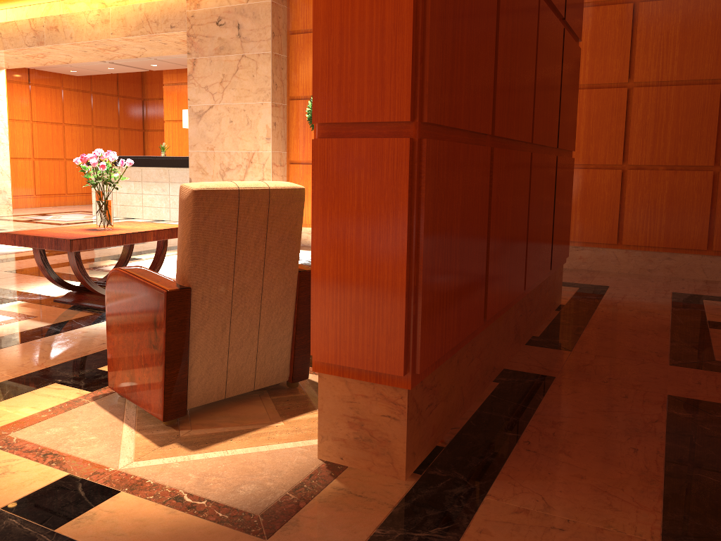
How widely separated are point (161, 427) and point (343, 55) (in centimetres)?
158

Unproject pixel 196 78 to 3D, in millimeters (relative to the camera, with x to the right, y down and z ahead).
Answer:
(-2129, -2170, 8113)

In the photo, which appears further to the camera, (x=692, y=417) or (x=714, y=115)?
(x=714, y=115)

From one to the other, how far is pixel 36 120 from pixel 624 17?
12.3 meters

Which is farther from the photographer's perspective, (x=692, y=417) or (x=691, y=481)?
(x=692, y=417)

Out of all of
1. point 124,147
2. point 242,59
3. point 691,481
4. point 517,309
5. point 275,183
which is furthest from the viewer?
point 124,147

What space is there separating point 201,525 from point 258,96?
6532 mm

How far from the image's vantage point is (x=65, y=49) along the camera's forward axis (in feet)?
31.5

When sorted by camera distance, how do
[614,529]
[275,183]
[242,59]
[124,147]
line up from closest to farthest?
1. [614,529]
2. [275,183]
3. [242,59]
4. [124,147]

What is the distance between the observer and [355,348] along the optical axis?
2.06 metres

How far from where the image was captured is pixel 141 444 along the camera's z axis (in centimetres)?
230

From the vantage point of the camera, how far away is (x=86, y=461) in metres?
2.17

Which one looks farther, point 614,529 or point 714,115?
point 714,115

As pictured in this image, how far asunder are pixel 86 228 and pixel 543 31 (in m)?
3.48

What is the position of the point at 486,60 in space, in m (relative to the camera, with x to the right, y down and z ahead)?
(0.49, -0.72, 2.44)

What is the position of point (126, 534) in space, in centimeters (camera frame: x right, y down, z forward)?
(-66, 81, 175)

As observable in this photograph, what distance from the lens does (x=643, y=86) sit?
609 centimetres

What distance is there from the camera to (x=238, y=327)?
2579mm

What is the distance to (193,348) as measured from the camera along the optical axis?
2.45 metres

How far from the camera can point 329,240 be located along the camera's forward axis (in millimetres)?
2058

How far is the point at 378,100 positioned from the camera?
6.32ft

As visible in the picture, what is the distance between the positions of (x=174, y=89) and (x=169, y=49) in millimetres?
4431

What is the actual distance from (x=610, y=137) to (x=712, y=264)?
1.57 meters
